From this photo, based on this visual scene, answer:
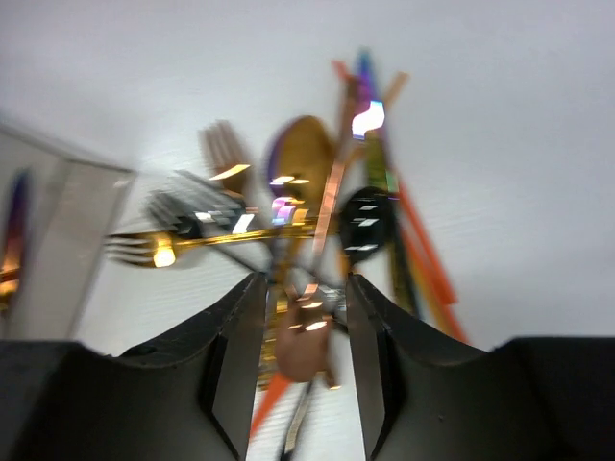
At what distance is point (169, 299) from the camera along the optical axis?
28.9 cm

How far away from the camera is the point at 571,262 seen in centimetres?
25.2

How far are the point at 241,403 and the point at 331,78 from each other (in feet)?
0.767

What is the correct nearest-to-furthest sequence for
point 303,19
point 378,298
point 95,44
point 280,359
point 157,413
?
point 157,413 < point 378,298 < point 280,359 < point 303,19 < point 95,44

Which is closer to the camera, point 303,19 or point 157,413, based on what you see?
point 157,413

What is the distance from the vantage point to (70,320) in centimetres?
30.0

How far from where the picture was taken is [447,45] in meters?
0.261

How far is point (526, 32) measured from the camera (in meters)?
0.254

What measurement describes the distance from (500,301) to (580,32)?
18.8 centimetres

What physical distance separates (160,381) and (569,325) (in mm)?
289

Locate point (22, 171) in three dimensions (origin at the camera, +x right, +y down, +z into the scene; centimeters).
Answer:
(-22.8, -4.7, 30.3)

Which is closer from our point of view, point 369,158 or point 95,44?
point 369,158

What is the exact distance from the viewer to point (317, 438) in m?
0.276

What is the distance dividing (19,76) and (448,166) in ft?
1.124

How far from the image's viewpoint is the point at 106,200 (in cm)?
29.4

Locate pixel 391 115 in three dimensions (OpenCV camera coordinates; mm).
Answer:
(62, -80, 266)

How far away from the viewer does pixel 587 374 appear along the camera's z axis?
0.104 ft

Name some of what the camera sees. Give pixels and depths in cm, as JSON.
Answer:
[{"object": "coppery spoon", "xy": [303, 351], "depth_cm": 24.8}]
